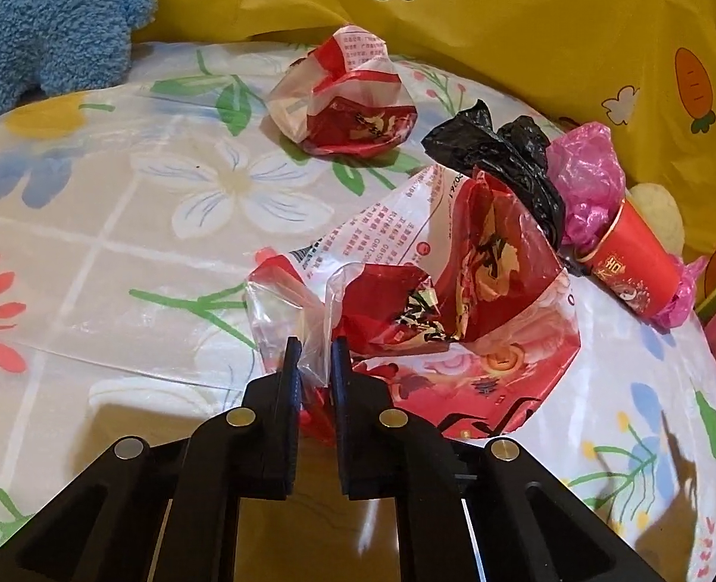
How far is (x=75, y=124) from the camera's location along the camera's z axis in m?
0.16

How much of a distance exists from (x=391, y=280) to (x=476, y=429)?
55 millimetres

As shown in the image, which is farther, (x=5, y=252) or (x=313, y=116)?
(x=313, y=116)

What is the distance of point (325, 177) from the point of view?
8.11 inches

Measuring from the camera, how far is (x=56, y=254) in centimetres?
12.0

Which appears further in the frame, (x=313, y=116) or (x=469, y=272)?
(x=313, y=116)

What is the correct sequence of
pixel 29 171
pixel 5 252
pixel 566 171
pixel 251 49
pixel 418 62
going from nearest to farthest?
pixel 5 252 → pixel 29 171 → pixel 566 171 → pixel 251 49 → pixel 418 62

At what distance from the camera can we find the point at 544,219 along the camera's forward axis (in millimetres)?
180

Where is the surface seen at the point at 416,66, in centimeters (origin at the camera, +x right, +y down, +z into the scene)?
(6.6, -22.8, 31.9)

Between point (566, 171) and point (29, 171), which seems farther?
point (566, 171)

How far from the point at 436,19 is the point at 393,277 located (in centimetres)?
34.4

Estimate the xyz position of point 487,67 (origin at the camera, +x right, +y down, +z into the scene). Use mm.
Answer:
(155, -246, 335)

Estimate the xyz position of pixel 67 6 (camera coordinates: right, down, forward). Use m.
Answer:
(-0.196, -0.195, 0.128)

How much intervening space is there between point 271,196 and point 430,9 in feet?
0.98

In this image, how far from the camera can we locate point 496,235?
11.2 centimetres

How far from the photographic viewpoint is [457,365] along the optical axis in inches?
4.60

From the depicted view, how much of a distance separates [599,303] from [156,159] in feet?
1.00

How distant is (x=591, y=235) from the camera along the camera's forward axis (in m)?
0.21

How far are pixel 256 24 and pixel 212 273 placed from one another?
245 millimetres

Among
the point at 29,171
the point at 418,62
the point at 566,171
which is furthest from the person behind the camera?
the point at 418,62

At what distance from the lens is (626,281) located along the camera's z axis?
21.1cm

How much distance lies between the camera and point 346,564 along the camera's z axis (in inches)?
3.72

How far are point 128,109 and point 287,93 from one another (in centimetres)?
10.8
